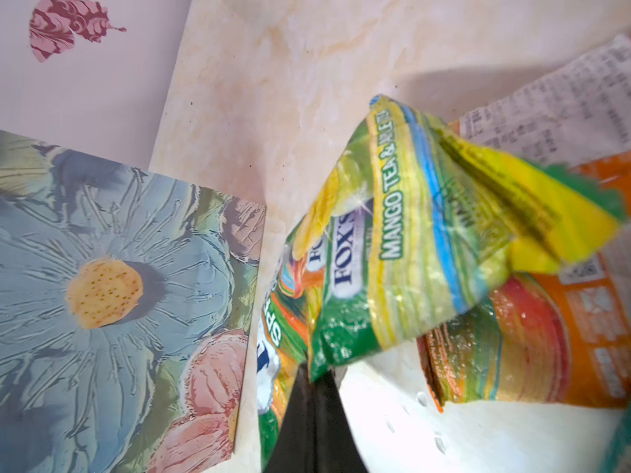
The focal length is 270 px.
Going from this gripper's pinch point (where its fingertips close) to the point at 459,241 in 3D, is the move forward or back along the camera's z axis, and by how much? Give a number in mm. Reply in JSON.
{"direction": "back", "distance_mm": 26}

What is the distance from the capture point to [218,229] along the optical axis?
0.704ft

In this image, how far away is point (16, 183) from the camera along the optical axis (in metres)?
0.126

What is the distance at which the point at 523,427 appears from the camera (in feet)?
0.389

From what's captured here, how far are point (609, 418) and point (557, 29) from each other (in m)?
0.159

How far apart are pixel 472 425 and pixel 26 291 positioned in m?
0.223

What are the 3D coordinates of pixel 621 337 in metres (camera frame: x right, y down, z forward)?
(0.099, 0.031, 0.088)

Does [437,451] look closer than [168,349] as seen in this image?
Yes

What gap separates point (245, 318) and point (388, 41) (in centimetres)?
23.7

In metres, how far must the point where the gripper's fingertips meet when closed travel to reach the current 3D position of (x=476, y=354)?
0.074

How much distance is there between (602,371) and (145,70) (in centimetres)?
69.0

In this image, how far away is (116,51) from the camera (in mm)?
467

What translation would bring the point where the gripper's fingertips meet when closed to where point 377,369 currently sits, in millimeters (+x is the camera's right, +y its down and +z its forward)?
(39, 29, 67)

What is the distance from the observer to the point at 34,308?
0.131 meters

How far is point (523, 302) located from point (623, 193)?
45 millimetres

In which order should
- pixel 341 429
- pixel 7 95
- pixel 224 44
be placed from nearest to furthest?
pixel 341 429, pixel 224 44, pixel 7 95

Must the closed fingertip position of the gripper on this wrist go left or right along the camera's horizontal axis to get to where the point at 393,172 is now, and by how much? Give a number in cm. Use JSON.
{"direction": "right", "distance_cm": 2.7}

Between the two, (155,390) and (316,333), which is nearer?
(316,333)

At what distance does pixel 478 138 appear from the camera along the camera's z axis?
0.116 meters

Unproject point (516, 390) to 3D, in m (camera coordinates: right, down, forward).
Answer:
(0.082, 0.059, 0.111)

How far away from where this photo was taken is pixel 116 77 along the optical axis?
18.80 inches

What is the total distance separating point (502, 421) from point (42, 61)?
687mm

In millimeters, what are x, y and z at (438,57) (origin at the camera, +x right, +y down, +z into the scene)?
(77, -105, 162)

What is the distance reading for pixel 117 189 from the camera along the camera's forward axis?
0.160 meters

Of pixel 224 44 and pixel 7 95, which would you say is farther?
pixel 7 95

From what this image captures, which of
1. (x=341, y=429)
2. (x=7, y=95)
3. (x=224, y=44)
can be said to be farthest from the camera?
(x=7, y=95)

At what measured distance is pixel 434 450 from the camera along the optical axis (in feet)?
0.458
